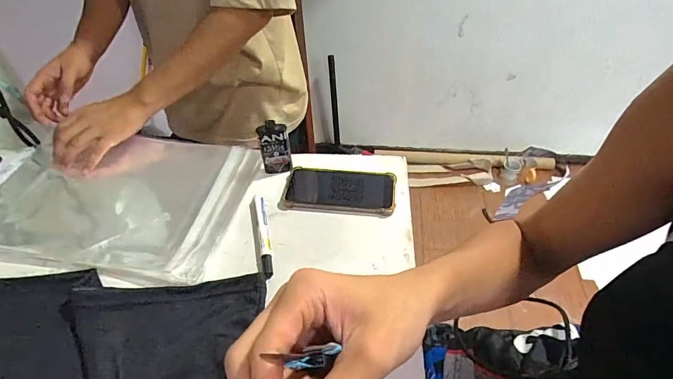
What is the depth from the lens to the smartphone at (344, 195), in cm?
56.6
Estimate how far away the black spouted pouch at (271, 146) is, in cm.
58.7
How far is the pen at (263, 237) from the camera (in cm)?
52.0
